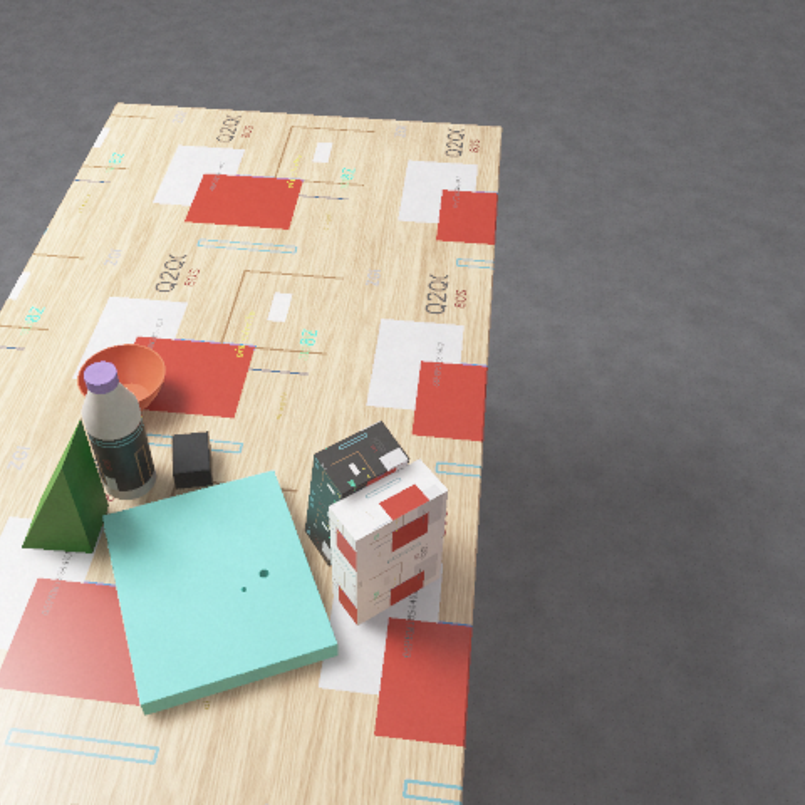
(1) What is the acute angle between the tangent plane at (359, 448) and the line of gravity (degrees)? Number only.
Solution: 79
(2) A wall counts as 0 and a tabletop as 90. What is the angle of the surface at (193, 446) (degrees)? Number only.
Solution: 90
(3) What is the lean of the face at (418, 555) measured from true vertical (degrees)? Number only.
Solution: 0
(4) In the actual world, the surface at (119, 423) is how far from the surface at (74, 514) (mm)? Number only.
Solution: 94
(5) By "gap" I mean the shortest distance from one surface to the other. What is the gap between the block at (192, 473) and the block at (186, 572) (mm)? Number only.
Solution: 16
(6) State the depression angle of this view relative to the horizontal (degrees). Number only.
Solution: 47
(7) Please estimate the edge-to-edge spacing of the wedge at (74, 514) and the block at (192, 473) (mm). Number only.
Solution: 69
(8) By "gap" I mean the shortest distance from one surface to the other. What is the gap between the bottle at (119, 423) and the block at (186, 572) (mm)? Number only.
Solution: 26
